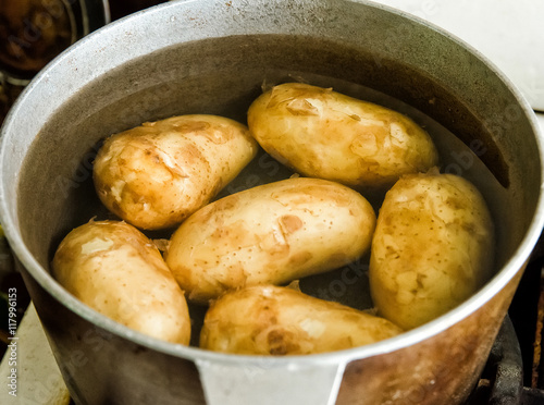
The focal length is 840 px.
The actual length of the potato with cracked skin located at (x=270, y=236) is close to 90 millimeters.
